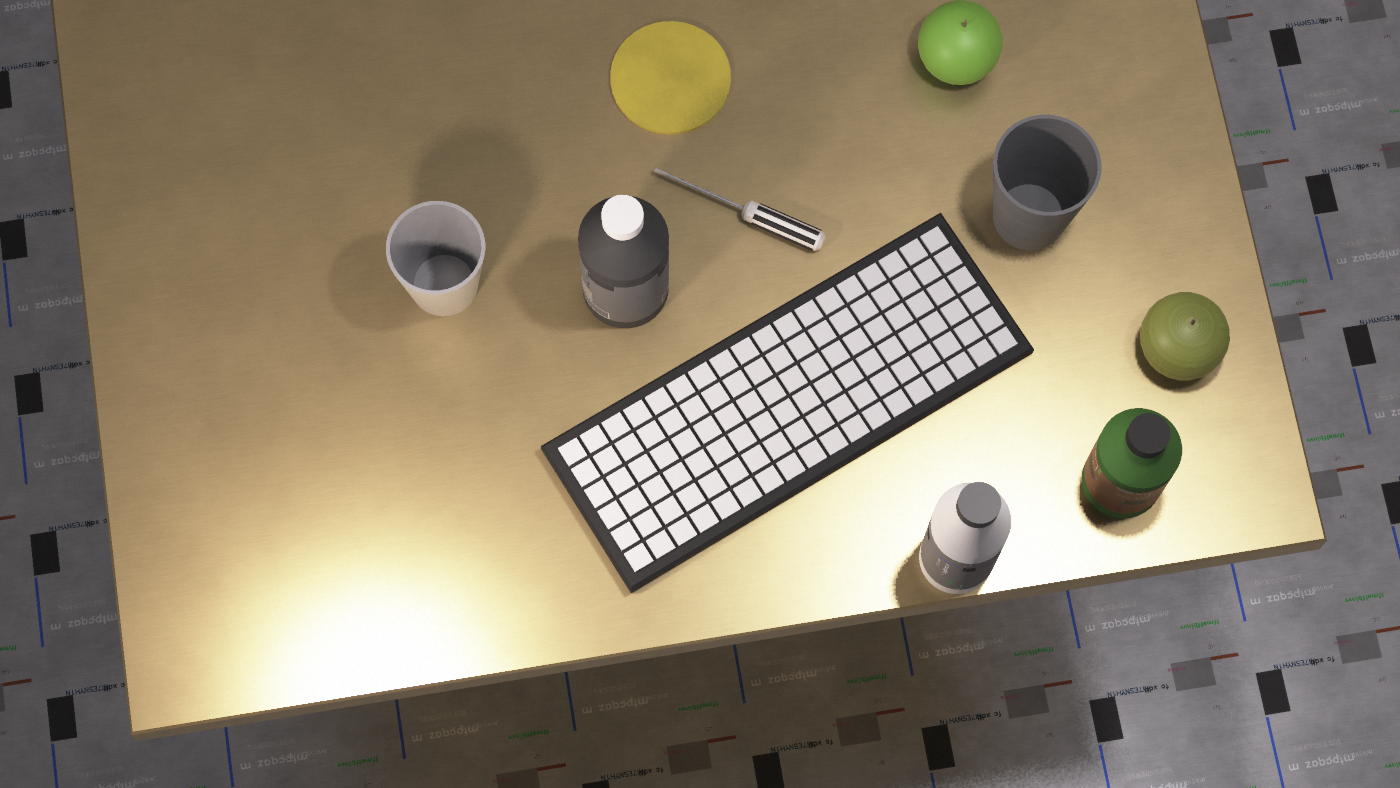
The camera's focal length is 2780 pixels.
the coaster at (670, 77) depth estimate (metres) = 2.18
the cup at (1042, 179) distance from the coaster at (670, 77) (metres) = 0.30
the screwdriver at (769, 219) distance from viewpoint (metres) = 2.13
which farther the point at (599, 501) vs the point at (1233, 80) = point at (1233, 80)
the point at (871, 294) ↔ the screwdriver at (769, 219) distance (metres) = 0.10
